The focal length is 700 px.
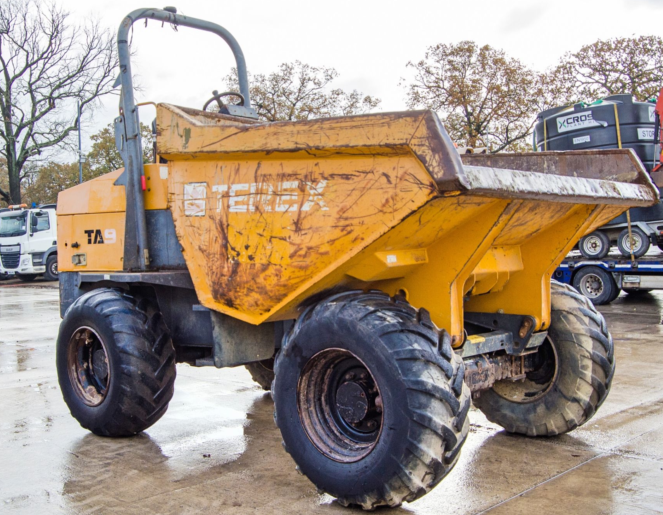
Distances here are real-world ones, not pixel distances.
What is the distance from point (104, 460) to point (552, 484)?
2686 millimetres

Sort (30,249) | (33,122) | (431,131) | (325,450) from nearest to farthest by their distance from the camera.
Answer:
1. (431,131)
2. (325,450)
3. (30,249)
4. (33,122)

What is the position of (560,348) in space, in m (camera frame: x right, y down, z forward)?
(1.46, 0.58, 4.44)

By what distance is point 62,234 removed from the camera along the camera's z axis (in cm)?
543

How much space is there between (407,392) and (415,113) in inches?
49.2

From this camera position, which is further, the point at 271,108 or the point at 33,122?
the point at 33,122

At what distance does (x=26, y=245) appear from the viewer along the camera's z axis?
925 inches

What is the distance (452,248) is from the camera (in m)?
3.61

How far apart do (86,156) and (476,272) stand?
36151 mm

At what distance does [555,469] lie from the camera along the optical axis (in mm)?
4013

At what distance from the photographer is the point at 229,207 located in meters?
3.92

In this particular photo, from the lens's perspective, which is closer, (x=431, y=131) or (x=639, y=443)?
(x=431, y=131)

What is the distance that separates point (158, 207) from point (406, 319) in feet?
7.19

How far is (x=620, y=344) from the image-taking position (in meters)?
8.46

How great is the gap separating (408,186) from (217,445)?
245 centimetres

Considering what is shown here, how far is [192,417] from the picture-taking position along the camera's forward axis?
5.42 m

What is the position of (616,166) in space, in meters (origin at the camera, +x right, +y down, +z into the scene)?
(1.79, -0.57, 4.36)

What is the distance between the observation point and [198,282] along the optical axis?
13.8 ft

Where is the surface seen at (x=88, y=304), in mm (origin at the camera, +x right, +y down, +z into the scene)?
(-1657, 320, 4808)

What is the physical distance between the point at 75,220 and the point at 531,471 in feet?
12.0

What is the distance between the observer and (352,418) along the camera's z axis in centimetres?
359

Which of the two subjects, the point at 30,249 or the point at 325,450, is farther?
the point at 30,249

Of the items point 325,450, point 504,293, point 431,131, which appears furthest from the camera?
point 504,293
